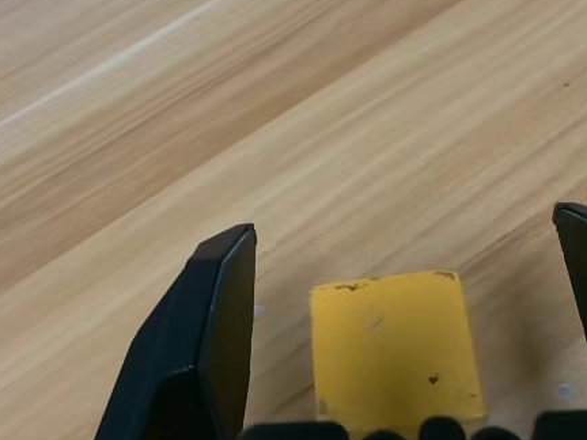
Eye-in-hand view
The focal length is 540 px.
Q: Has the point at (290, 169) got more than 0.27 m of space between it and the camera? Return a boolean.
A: False
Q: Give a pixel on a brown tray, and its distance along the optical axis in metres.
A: No brown tray in view.
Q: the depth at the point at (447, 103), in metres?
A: 0.209 m.
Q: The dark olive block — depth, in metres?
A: Not in view.
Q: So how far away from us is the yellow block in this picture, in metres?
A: 0.131 m.
